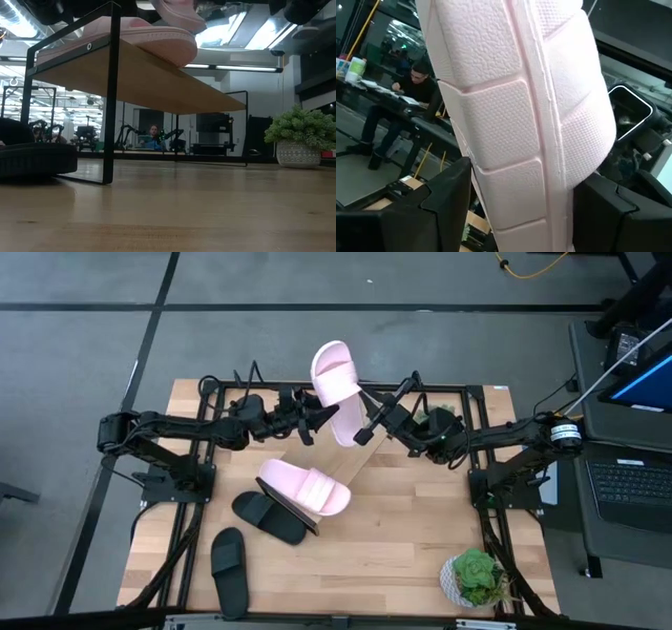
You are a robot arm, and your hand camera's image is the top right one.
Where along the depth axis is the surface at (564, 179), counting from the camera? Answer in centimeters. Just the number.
8.0
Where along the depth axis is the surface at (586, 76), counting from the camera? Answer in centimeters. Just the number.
8.3
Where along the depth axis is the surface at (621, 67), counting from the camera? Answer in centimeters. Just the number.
334.7
